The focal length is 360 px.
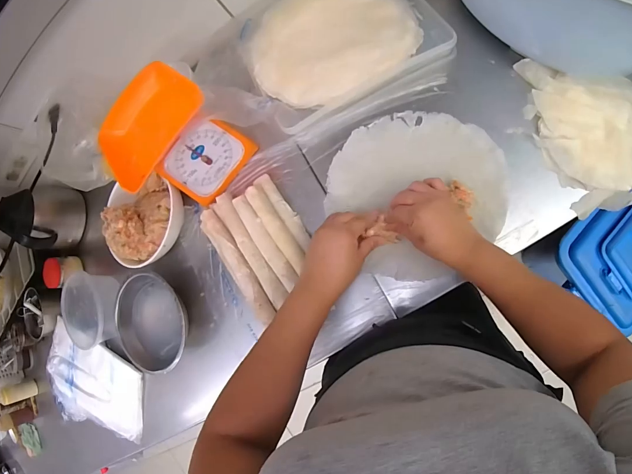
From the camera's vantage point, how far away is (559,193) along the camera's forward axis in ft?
1.386

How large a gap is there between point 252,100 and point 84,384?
2.232 ft

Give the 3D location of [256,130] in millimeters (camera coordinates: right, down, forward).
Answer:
(-97, -169, 543)

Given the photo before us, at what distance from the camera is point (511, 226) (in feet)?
1.434

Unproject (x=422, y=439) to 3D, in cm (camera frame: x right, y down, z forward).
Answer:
(6.3, 12.4, 18.7)

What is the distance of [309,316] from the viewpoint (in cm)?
39.4

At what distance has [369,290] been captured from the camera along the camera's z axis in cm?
50.1

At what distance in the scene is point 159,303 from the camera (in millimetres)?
577

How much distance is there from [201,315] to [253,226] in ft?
0.632

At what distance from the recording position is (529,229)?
434mm

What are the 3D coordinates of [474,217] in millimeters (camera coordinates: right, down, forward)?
(211, -30, 450)

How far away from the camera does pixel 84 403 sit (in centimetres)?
63.8

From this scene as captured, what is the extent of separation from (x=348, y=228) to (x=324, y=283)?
75mm

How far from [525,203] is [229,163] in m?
0.446

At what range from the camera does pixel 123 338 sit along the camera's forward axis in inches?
22.67

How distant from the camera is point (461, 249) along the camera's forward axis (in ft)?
1.237

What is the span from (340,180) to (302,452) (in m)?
0.383
